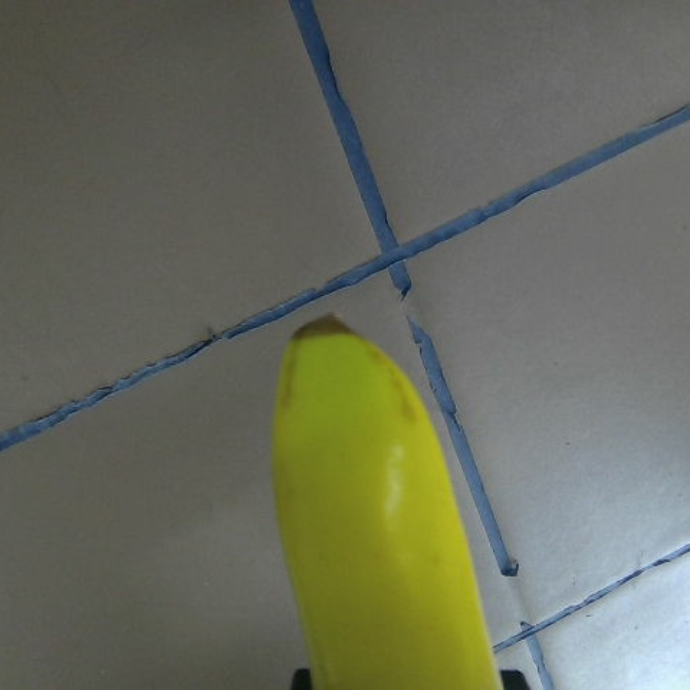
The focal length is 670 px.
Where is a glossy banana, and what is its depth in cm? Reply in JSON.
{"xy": [370, 523], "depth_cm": 15.0}
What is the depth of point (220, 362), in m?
0.38
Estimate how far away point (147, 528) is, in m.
0.42
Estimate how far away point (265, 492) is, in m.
0.43
